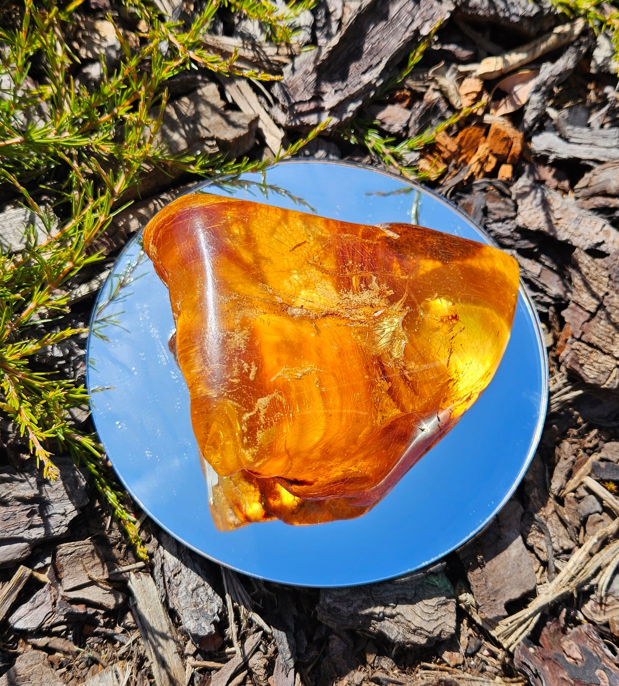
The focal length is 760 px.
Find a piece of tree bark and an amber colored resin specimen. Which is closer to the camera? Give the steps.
Piece of tree bark: pixel (396, 608), depth: about 33.7 cm
Amber colored resin specimen: pixel (322, 348), depth: about 29.0 cm
Depths: 29.0 < 33.7
Closer: amber colored resin specimen
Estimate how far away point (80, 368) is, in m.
0.340
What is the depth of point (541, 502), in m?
0.359
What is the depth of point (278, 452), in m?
0.287
